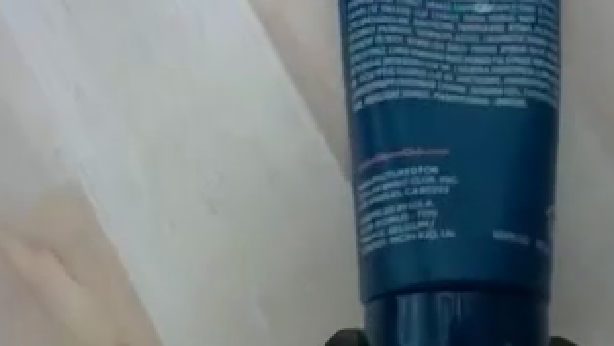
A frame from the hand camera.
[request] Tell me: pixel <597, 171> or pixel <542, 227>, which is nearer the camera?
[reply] pixel <542, 227>
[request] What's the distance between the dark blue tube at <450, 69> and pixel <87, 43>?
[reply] roughly 7.1 centimeters
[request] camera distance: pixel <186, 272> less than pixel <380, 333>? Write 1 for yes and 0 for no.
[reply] 0
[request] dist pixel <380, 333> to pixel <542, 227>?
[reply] roughly 3.1 centimeters
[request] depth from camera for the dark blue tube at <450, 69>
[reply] roughly 10.2 centimeters
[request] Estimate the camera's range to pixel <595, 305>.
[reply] roughly 11.4 centimeters
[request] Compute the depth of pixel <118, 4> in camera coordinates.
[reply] roughly 13.2 centimeters
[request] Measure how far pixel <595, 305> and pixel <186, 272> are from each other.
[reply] roughly 7.8 centimeters
